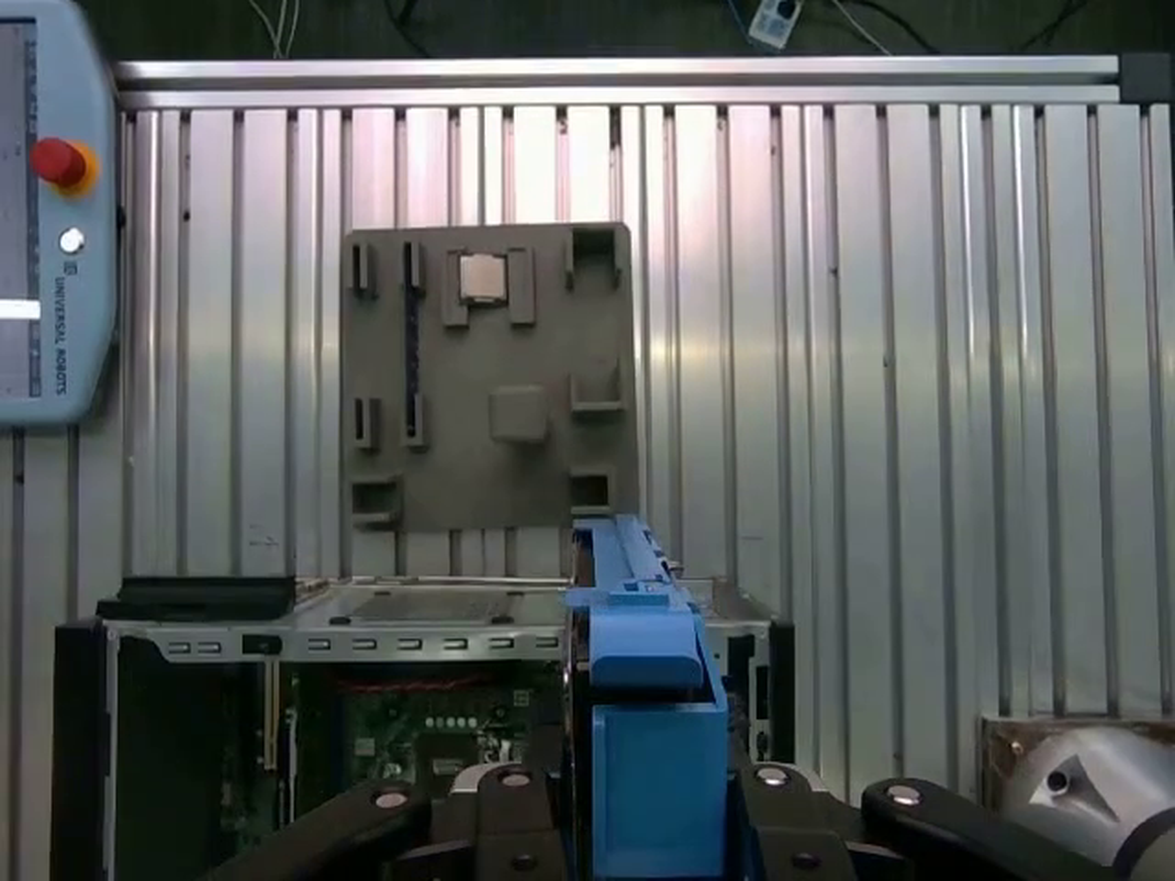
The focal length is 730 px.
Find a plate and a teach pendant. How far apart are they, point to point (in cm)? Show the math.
Plate: pixel (496, 459), depth ≈ 52.0 cm
Teach pendant: pixel (48, 221), depth ≈ 49.5 cm
Offset in the image plane ≈ 34.7 cm
Depth offset = 52.0 − 49.5 = 2.5 cm
Distance = √(offset in the image plane² + depth offset²) = √(34.7² + 2.5²) = 34.8 cm
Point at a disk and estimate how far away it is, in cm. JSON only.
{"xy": [643, 718], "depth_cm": 11.5}
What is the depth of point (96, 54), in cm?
50.4
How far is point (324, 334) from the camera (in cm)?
53.3
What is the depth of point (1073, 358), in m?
0.538
